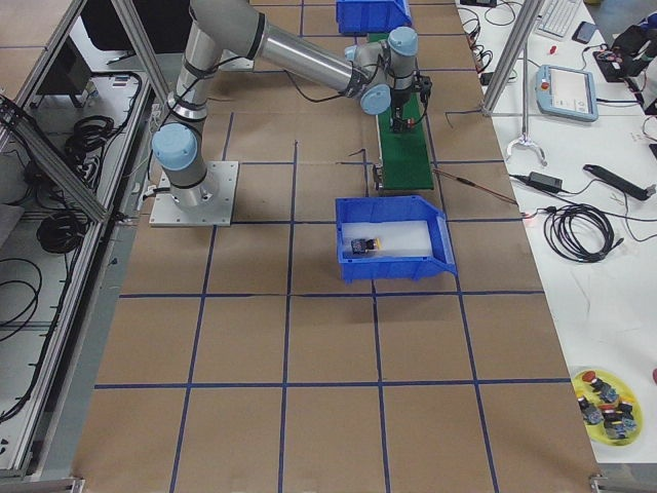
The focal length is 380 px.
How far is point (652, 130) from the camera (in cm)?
145.3
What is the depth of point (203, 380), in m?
0.953
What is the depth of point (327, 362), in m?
0.972
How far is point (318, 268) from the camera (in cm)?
110.2
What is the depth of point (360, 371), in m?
0.958
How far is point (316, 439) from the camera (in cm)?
88.5
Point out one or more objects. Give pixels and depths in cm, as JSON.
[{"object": "yellow push button", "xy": [358, 245], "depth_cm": 107.3}, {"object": "teach pendant", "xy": [561, 91], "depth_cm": 152.7}, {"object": "coiled black cable", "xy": [582, 232], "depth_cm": 123.8}, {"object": "yellow plate of buttons", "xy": [611, 404], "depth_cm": 95.8}, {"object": "aluminium frame post", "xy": [527, 20], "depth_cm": 109.7}, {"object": "red black wire pair", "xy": [457, 178], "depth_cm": 125.7}]
